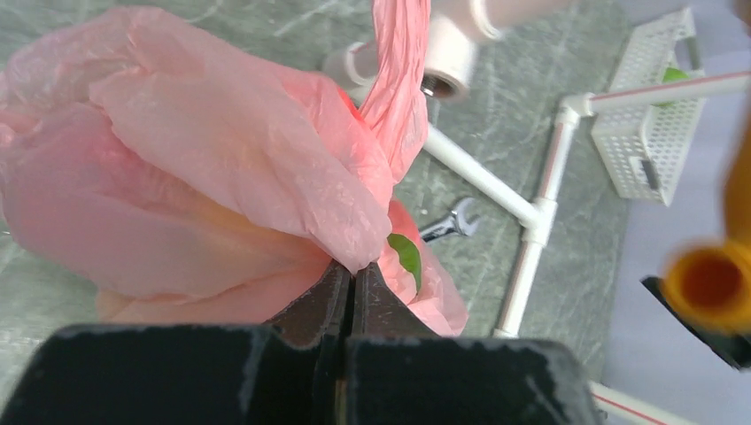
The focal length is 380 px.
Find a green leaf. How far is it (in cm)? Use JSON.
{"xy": [406, 252], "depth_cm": 17.1}
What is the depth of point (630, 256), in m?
0.810
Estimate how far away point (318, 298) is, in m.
0.096
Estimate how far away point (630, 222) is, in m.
0.802
